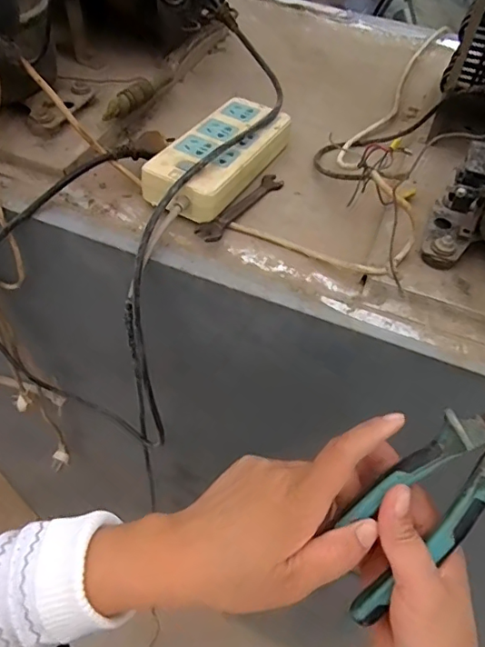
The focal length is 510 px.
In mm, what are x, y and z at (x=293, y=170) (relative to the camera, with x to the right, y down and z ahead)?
(55, -164, 544)

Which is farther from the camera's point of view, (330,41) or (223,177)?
(330,41)

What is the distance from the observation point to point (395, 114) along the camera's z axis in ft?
2.05

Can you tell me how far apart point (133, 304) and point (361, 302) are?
20.3 centimetres

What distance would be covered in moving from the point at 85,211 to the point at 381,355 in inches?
11.93

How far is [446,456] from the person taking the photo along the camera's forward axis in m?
0.30

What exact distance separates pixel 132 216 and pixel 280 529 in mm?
316

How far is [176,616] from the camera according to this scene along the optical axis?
172.4cm

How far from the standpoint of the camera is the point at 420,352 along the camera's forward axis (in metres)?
0.41

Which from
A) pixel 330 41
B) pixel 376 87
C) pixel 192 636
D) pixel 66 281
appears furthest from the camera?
pixel 192 636

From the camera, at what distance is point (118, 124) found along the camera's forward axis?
562mm

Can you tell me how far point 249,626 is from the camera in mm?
1737

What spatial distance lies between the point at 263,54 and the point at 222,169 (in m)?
0.33

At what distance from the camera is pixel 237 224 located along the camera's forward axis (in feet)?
1.56

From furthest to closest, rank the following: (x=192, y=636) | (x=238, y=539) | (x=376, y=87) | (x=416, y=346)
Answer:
1. (x=192, y=636)
2. (x=376, y=87)
3. (x=416, y=346)
4. (x=238, y=539)

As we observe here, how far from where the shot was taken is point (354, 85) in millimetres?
666

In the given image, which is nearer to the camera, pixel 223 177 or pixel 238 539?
pixel 238 539

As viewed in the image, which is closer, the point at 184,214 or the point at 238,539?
the point at 238,539

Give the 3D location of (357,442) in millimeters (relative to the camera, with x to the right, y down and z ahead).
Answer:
(68, 70, 301)

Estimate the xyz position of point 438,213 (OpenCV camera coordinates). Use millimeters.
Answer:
(182, -103, 472)

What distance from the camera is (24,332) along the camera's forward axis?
0.66 metres

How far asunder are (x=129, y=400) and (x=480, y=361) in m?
0.43

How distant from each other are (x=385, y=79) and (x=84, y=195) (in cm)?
43.8
